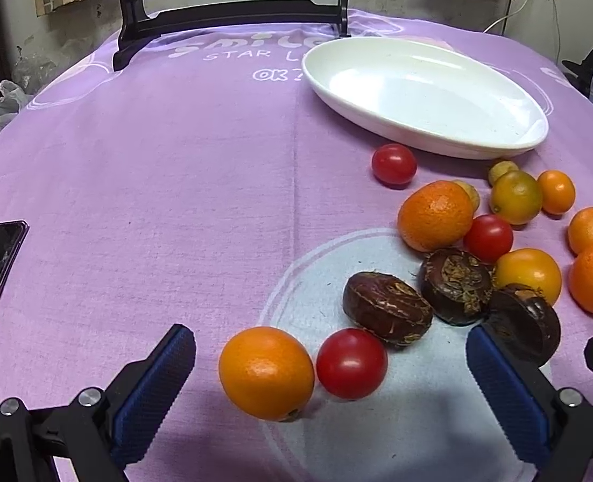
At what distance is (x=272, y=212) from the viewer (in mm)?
204

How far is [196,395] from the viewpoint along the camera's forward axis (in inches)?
5.30

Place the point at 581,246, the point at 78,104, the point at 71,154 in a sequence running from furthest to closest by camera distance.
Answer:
the point at 78,104 > the point at 71,154 > the point at 581,246

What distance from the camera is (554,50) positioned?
84.7cm

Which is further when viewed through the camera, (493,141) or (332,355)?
(493,141)

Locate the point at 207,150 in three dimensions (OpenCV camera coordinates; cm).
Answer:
(-7.0, -7.0, 24.6)

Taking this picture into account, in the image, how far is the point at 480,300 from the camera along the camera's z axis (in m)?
0.14

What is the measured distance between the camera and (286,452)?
118mm

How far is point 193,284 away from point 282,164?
0.356ft

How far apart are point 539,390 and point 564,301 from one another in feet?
0.47

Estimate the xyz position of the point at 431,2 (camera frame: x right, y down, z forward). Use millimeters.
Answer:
(437, -814, 841)

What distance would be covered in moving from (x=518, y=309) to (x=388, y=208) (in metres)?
0.11

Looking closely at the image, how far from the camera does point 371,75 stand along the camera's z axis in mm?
332

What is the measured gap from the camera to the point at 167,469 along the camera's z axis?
11.1 centimetres

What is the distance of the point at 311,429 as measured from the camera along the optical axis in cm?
12.5

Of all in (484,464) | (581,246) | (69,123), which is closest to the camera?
(484,464)

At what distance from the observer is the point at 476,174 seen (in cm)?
23.1

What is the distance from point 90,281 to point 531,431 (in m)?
0.22

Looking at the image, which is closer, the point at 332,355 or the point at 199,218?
the point at 332,355

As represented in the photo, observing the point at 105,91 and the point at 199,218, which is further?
the point at 105,91

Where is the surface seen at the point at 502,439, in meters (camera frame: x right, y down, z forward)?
(0.093, 0.095, 0.112)

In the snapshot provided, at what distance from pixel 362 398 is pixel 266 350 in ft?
0.17

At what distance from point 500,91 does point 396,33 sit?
0.724 feet
